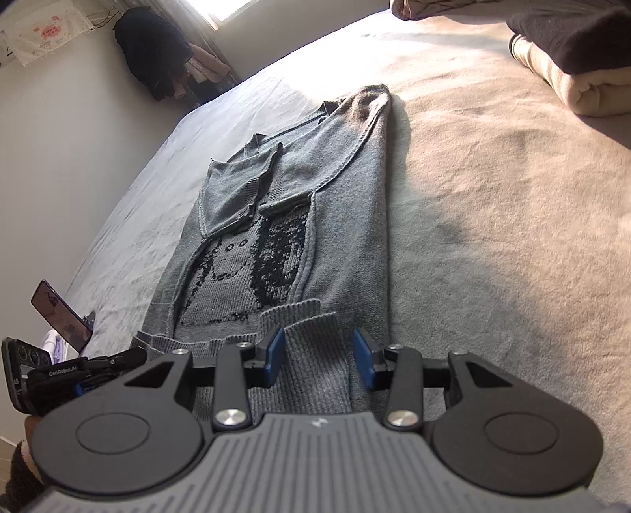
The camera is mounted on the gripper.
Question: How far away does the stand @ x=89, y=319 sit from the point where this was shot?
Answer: 50 centimetres or so.

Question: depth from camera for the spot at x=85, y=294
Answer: Maybe 64 centimetres.

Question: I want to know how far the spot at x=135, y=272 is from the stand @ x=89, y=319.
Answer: roughly 21 centimetres

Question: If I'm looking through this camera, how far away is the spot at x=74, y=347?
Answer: That's 44 centimetres.

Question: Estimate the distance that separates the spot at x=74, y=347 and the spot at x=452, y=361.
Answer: Roughly 68 centimetres in a straight line.

